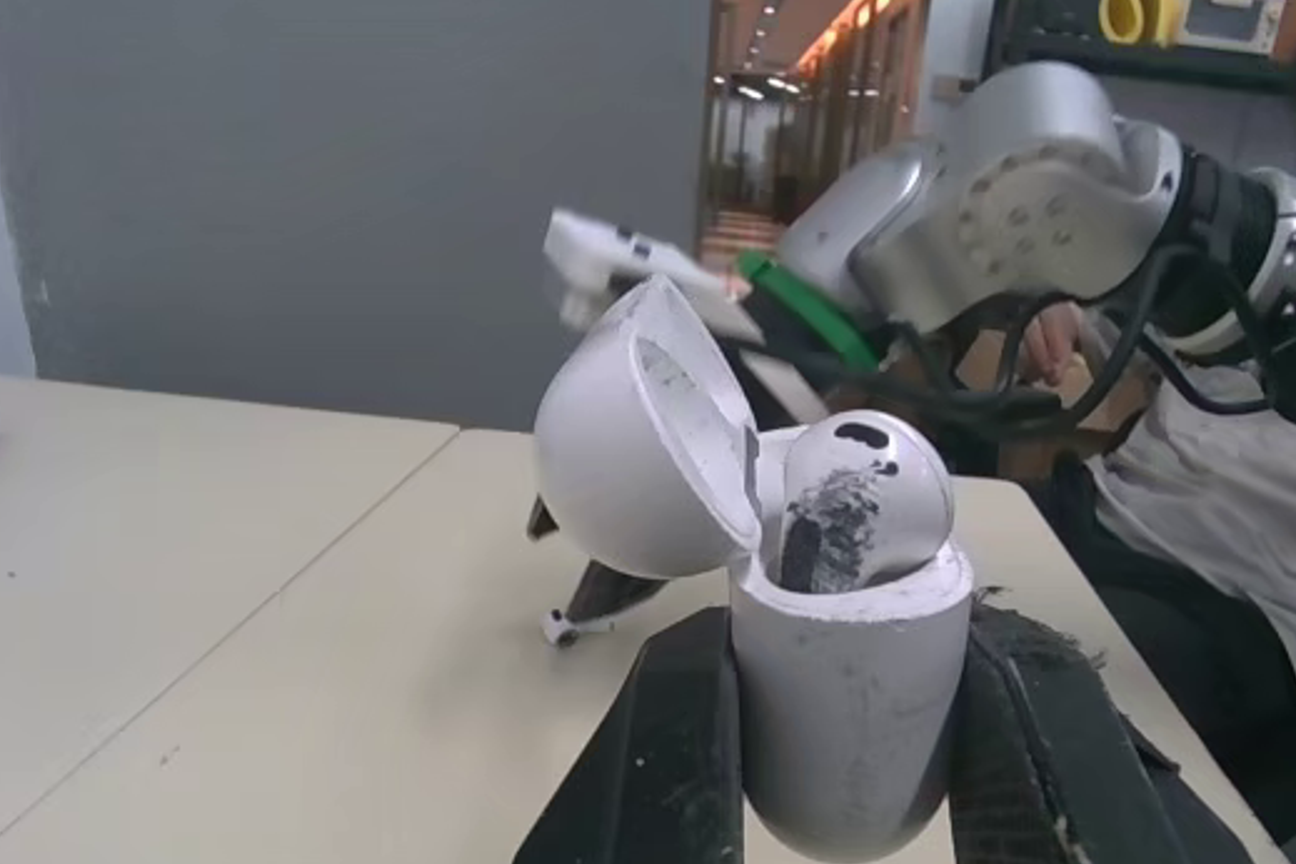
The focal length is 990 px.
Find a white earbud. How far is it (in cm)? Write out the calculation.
Location: (867, 515)
Opposite edges: (864, 413), (864, 588)
Span in pixels = 588 - 413 = 175 px
Real span ≈ 1.5 cm
Depth = focal length · real span / span in pixels = 990 · 1.5 / 175 = 8.5 cm
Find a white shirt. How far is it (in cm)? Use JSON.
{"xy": [1294, 520], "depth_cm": 103.5}
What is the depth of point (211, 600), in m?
0.414
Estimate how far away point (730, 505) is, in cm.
8.6
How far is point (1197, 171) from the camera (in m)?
0.313
